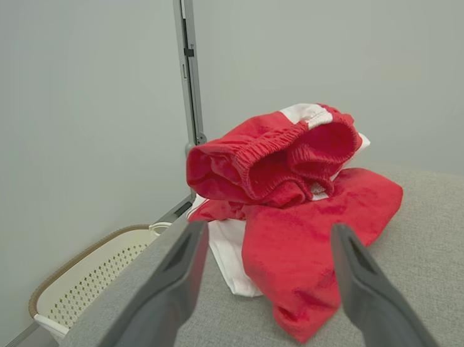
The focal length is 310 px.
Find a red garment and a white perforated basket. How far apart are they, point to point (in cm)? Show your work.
Red garment: pixel (287, 239), depth ≈ 27.2 cm
White perforated basket: pixel (68, 290), depth ≈ 61.3 cm
Offset across the image ≈ 43.3 cm
Depth offset = 61.3 − 27.2 = 34.1 cm
Total distance = √(offset across the image² + depth offset²) = √(43.3² + 34.1²) = 55.1 cm
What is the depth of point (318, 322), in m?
0.240
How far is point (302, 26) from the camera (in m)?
0.775
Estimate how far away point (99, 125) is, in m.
0.622
